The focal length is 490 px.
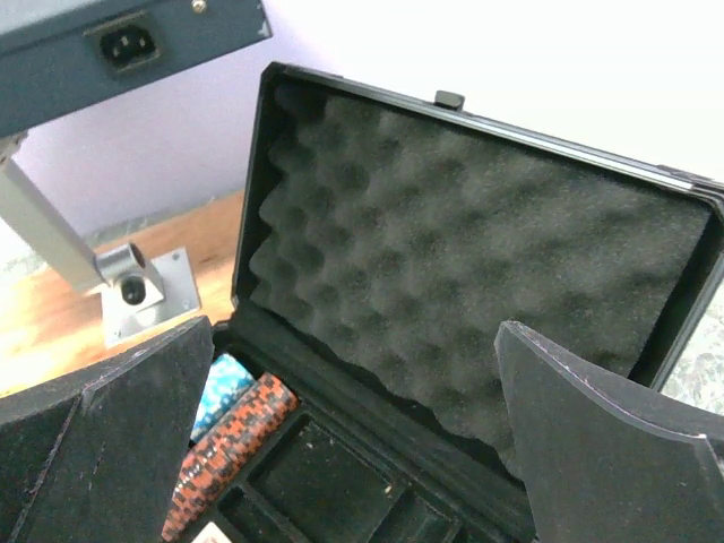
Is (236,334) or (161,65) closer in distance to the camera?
(161,65)

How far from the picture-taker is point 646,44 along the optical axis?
0.476 meters

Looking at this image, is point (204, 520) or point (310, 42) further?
point (310, 42)

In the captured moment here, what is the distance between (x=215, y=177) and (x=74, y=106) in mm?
384

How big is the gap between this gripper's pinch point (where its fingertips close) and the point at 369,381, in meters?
0.245

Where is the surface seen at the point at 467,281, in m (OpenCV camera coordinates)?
(0.068, 0.006, 0.314)

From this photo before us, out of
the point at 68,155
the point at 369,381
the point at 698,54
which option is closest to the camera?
the point at 369,381

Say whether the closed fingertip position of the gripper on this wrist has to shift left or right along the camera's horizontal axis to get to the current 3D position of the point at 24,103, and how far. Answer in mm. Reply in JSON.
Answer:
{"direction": "left", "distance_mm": 161}

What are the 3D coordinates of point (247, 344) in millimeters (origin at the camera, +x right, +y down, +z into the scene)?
(-101, 64, 434)

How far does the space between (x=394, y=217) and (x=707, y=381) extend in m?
0.283

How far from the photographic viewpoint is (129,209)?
63.6cm

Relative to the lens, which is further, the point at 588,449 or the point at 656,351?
the point at 656,351

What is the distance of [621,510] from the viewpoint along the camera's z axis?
0.247 ft

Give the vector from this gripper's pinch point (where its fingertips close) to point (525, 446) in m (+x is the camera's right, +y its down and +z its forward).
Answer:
(0.044, 0.026, -0.028)

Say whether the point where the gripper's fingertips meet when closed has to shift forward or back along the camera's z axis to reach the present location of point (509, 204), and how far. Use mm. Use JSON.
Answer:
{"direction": "forward", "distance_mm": 136}

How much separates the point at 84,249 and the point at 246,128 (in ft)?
0.770

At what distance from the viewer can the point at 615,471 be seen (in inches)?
3.02

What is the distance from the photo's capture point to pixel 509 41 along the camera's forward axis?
585 millimetres

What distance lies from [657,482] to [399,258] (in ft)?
0.920

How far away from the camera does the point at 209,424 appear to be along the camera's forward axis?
40.0 centimetres

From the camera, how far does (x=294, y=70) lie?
13.82 inches

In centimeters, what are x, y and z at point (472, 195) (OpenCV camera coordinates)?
(6.8, -4.7, 29.9)

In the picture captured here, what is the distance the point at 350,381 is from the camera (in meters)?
0.368

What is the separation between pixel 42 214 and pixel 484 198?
0.359m

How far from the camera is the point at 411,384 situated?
13.86 inches

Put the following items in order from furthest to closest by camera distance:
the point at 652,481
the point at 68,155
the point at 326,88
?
the point at 68,155
the point at 326,88
the point at 652,481

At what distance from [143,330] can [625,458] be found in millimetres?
496
